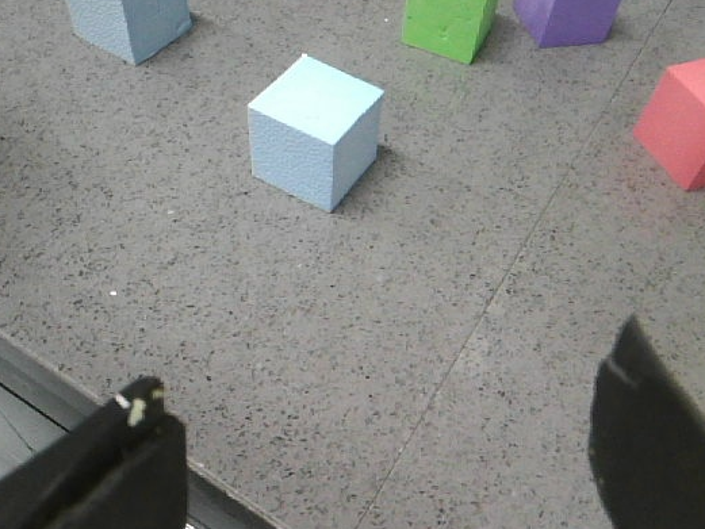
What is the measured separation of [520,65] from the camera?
524 mm

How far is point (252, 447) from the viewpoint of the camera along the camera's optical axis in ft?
1.07

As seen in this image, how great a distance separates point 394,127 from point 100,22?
0.724ft

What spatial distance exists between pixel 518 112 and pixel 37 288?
34.2 centimetres

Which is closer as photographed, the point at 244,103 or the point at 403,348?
the point at 403,348

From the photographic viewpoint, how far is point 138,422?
10.0 cm

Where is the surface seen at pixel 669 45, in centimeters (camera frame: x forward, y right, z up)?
(55.9, 27.0, 18.7)

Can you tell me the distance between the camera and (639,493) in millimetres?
97

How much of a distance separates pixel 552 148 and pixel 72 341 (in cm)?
33.3

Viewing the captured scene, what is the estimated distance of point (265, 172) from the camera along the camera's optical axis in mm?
421

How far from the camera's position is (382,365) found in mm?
356

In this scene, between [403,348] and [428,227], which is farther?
[428,227]

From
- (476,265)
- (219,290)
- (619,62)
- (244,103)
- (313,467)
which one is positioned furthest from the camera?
(619,62)

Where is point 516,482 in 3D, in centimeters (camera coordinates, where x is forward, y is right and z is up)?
(32.5, 7.9, -10.5)

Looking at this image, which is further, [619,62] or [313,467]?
[619,62]

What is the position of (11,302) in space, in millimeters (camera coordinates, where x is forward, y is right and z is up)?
(362, -180, -20)

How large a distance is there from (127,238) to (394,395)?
0.18 metres

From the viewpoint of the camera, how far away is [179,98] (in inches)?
18.49

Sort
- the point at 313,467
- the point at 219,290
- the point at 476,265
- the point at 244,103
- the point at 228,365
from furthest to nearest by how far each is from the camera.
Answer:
the point at 244,103, the point at 476,265, the point at 219,290, the point at 228,365, the point at 313,467

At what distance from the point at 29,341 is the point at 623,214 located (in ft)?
1.18

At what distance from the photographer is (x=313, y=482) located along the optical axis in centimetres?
31.8

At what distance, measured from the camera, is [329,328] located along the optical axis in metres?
0.37

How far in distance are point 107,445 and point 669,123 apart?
45.1 centimetres
